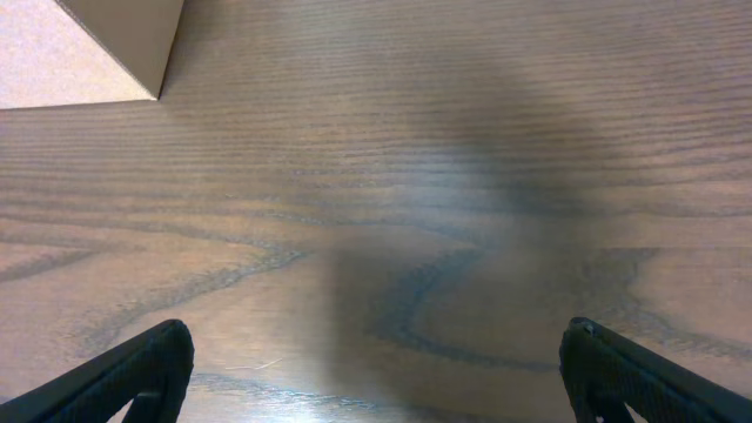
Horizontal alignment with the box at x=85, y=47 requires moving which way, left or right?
Left.
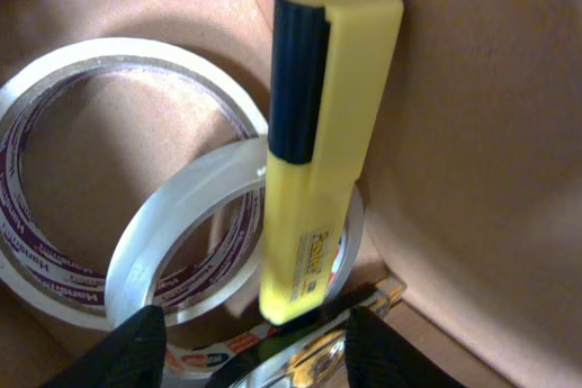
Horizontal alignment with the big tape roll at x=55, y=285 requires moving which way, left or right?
Left.
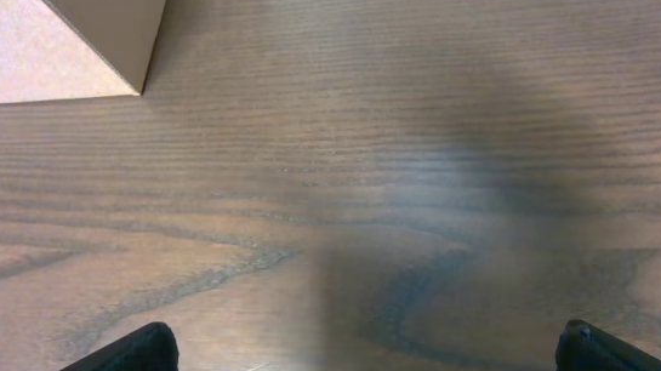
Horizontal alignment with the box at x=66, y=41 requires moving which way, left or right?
Left.
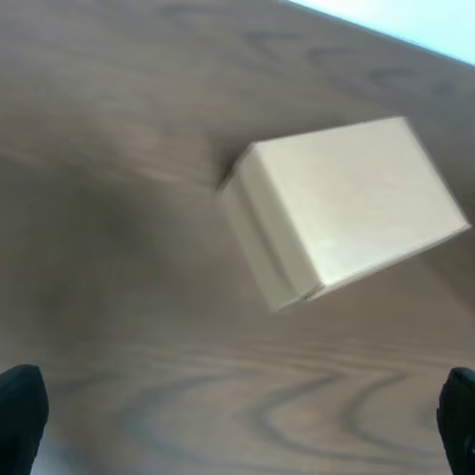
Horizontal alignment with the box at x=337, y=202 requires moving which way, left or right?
Right.
